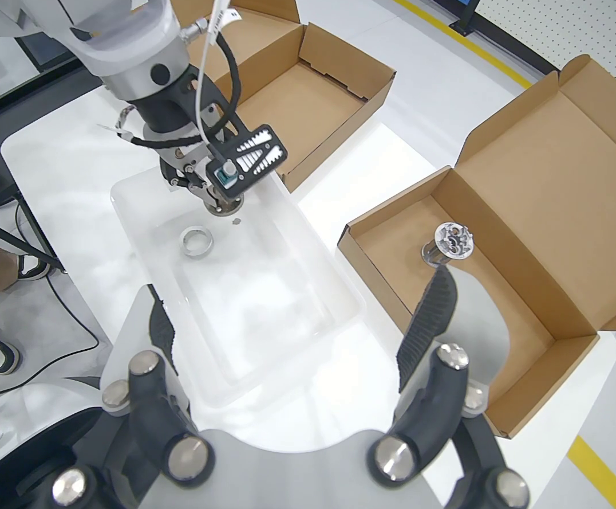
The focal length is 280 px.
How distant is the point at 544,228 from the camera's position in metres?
0.383

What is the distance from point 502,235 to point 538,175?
0.351ft

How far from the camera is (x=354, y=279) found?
0.419 m

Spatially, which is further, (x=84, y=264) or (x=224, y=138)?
(x=84, y=264)

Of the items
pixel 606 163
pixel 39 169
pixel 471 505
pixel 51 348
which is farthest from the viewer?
pixel 51 348

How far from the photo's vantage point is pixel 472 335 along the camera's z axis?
82mm

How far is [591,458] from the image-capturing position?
2.797 ft

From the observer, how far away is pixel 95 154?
458 millimetres

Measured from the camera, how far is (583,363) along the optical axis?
1.293ft

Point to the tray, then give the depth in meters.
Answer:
(347,321), 0.384 meters

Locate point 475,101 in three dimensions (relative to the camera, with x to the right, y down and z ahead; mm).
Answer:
(839, -764, 1315)

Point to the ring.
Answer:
[198,241]

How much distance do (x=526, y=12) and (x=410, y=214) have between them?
5.305 feet

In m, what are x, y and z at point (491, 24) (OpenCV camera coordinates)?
(0.987, -1.231, 1.353)

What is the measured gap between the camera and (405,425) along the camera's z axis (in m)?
0.065

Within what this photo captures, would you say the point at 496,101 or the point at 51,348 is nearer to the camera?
the point at 51,348

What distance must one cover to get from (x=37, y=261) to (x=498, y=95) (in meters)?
2.289

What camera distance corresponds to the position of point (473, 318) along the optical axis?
8.3 centimetres

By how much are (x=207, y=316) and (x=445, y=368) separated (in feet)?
1.177
